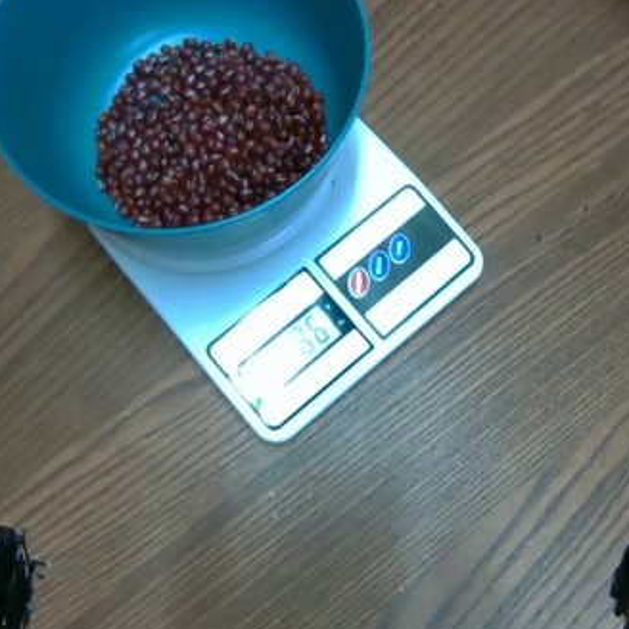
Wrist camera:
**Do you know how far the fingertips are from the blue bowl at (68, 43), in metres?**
0.308

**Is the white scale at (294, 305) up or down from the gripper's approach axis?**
down

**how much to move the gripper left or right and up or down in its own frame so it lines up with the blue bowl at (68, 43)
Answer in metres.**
0.131 left and 0.071 up

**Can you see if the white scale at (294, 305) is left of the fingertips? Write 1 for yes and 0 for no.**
1

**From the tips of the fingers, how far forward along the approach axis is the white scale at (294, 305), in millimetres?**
230

